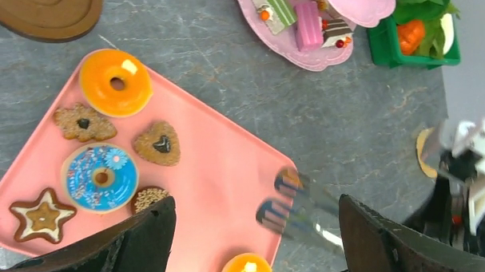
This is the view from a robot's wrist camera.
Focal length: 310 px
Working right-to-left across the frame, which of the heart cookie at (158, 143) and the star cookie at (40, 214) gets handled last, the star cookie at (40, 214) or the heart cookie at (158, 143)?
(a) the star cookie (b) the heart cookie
(a) the star cookie
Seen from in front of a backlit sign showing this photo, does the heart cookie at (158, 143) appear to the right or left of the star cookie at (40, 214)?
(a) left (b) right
(b) right
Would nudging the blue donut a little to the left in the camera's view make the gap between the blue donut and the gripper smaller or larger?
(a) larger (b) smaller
(a) larger
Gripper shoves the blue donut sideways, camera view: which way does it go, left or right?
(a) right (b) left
(b) left
